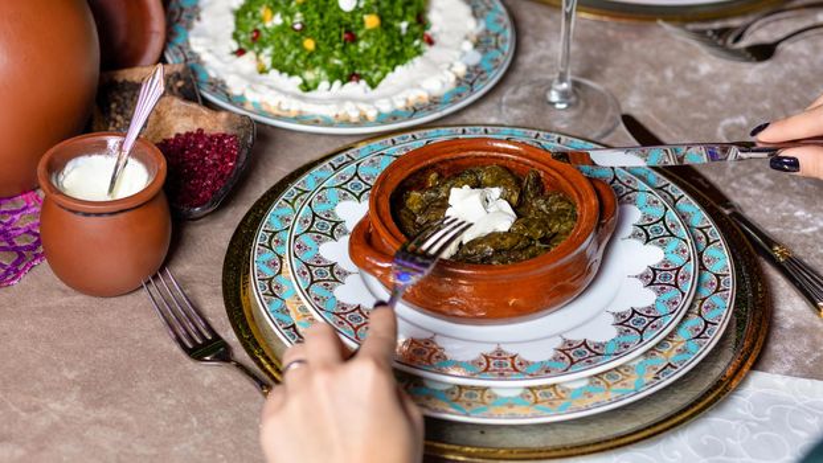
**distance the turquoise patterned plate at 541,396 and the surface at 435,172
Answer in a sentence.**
In the real scene, the turquoise patterned plate at 541,396 and the surface at 435,172 are separated by 170 millimeters, point to point.

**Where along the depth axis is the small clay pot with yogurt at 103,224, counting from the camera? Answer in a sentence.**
The distance between the lens and the small clay pot with yogurt at 103,224 is 922 millimeters.

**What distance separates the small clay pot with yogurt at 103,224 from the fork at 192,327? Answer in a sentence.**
The 3D distance between the small clay pot with yogurt at 103,224 and the fork at 192,327 comes to 80 millimeters.

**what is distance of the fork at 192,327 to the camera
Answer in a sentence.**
The depth of the fork at 192,327 is 933 millimeters.

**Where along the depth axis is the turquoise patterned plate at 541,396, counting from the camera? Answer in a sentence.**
The turquoise patterned plate at 541,396 sits 851 millimeters from the camera.

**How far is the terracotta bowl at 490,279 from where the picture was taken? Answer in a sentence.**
Relative to the camera, the terracotta bowl at 490,279 sits at a depth of 863 millimeters.

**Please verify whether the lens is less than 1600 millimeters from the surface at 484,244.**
yes

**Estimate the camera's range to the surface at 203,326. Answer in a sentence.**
The range from the camera to the surface at 203,326 is 931 millimeters.

